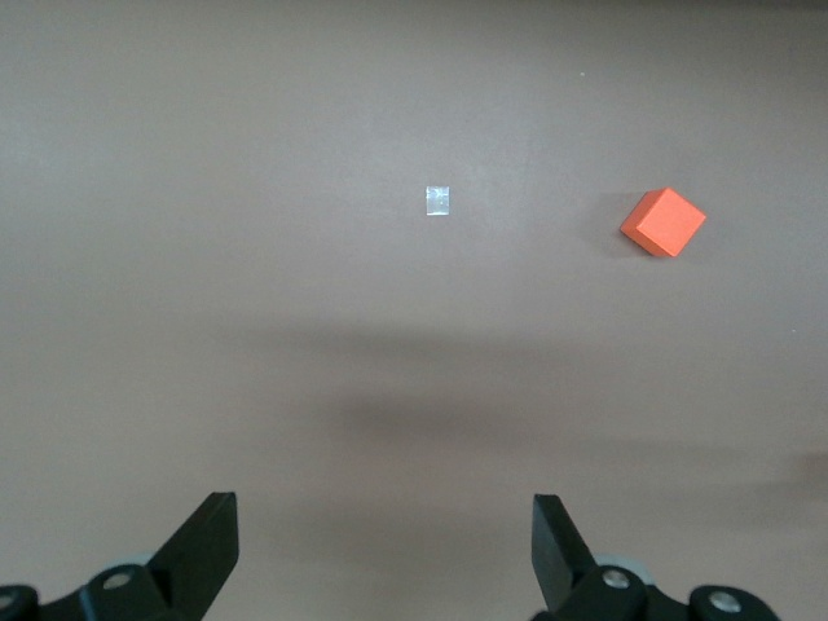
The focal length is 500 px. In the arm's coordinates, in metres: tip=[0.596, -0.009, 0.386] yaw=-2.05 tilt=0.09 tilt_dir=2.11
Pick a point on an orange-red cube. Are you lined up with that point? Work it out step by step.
Orange-red cube: at (663, 223)
Going straight down, the gripper lands at: (425, 313)
Error right in the image ≈ 0.234 m
Error up in the image ≈ 0.094 m
Image right, in the arm's axes = (cos(yaw), sin(yaw)) = (cos(-2.05), sin(-2.05)) = (-0.461, -0.887)
Image up, in the arm's axes = (-sin(yaw), cos(yaw)) = (0.887, -0.461)
Move = error right * image right + error up * image up = 0.234 * (-0.461, -0.887) + 0.094 * (0.887, -0.461) = (-0.024, -0.251) m
Target = tip + move = (0.596, -0.009) + (-0.024, -0.251) = (0.572, -0.260) m
Length of the move = sqrt((-0.024)^2 + (-0.251)^2) = 0.252 m
Lined up (within 0.02 m)? 0.252 >= 0.02, so no
